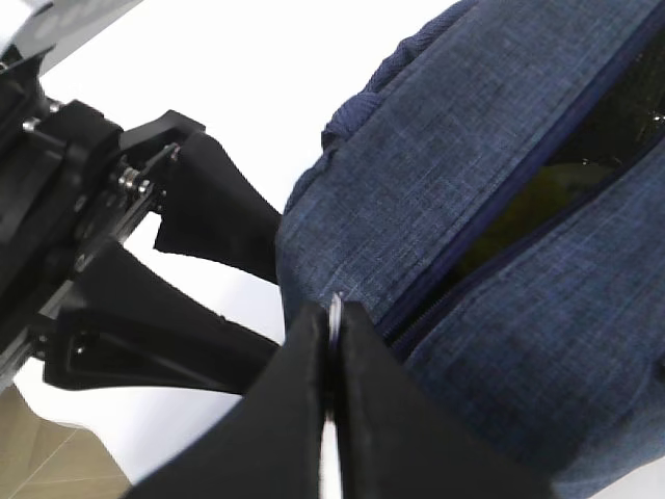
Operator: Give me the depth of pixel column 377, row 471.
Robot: 0.060 m
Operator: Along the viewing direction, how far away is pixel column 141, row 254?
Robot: 0.452 m
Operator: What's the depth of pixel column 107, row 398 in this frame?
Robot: 0.376 m
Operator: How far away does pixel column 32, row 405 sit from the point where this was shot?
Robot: 0.388 m
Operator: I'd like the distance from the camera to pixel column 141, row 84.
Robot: 0.623 m
